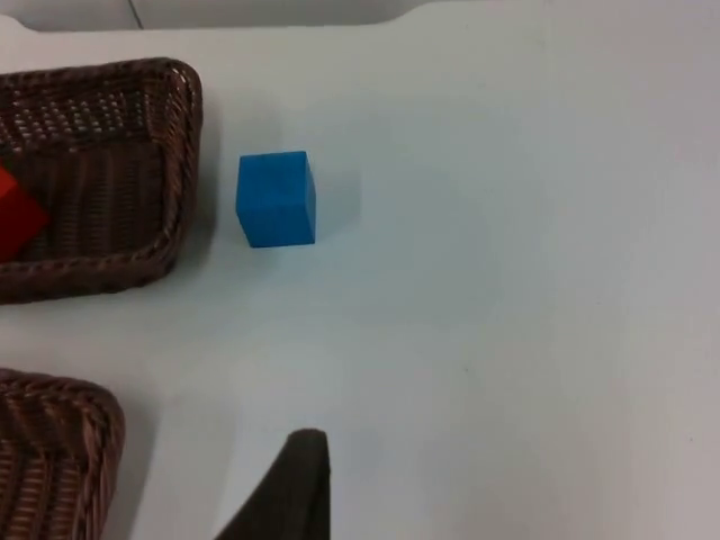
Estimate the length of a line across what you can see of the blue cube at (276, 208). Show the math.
True size ~ 6.7 cm
Edges: (276, 153), (276, 245)
Size in the image = 245 - 153 = 92 px
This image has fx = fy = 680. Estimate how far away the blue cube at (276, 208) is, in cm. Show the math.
Depth = focal length * true size / size in the image = 680 * 6.7 / 92 = 49.5 cm
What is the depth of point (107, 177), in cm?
54.5
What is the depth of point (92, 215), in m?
0.526
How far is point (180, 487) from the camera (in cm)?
42.8
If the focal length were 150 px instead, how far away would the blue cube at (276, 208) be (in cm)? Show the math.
Depth = focal length * true size / size in the image = 150 * 6.7 / 92 = 10.9 cm
